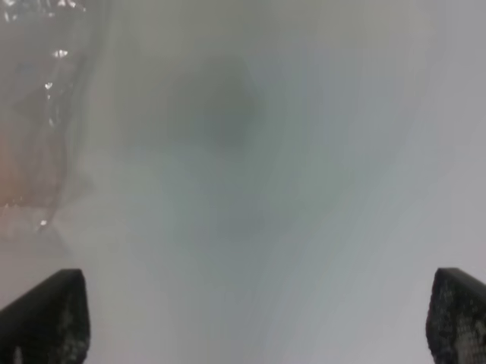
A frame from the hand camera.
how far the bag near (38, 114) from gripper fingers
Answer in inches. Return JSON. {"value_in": 11.6}
